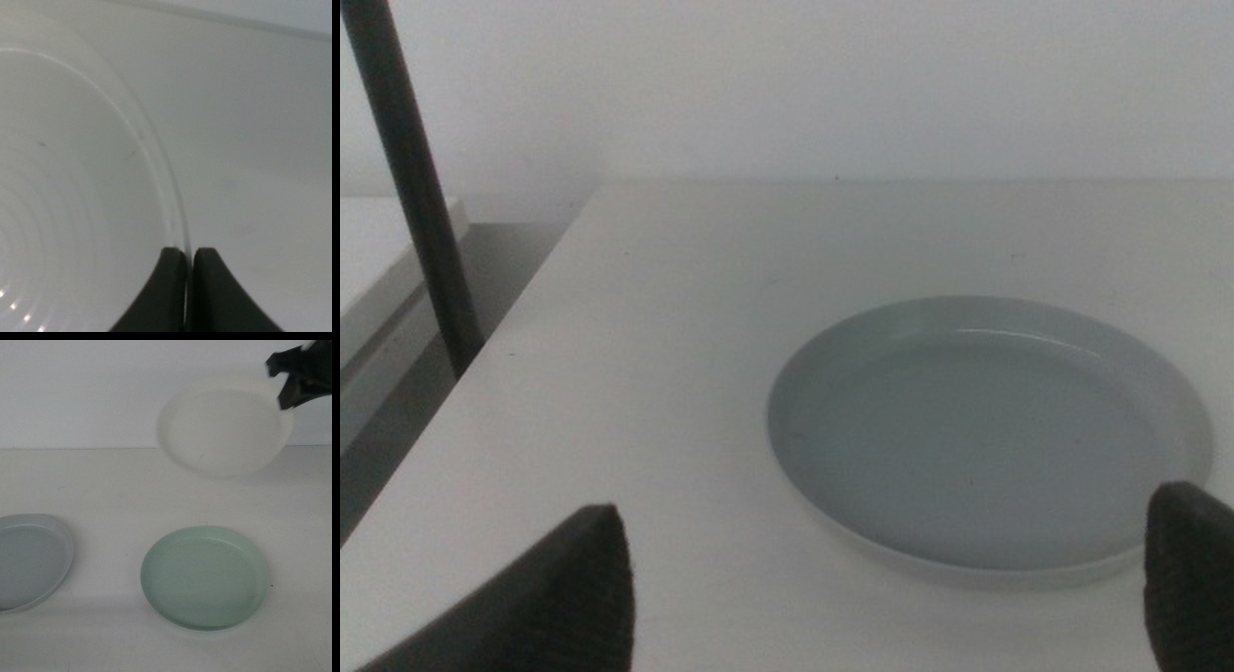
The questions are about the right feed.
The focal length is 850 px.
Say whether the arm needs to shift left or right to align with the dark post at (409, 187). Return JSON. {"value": "left"}
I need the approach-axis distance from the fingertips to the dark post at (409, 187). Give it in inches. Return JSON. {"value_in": 11.3}
